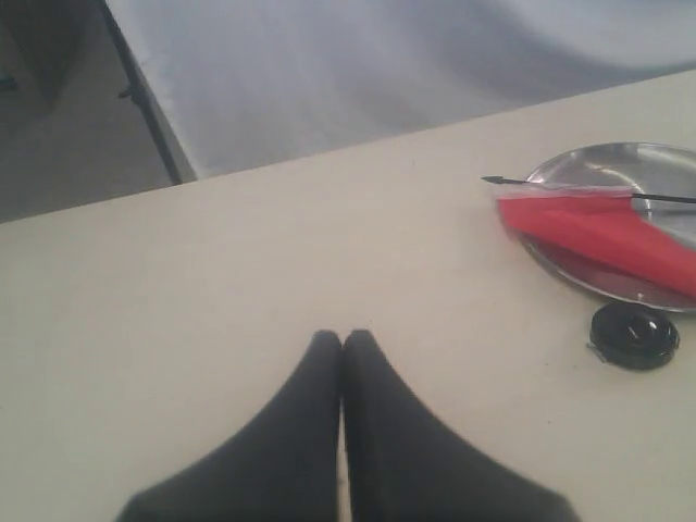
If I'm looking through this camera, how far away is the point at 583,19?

About 1118 millimetres

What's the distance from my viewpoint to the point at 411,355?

About 466 millimetres

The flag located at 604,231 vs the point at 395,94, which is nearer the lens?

The flag located at 604,231

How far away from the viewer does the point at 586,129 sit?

About 693 millimetres

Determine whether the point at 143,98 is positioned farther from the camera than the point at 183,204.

Yes

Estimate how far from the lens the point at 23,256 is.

About 644 millimetres

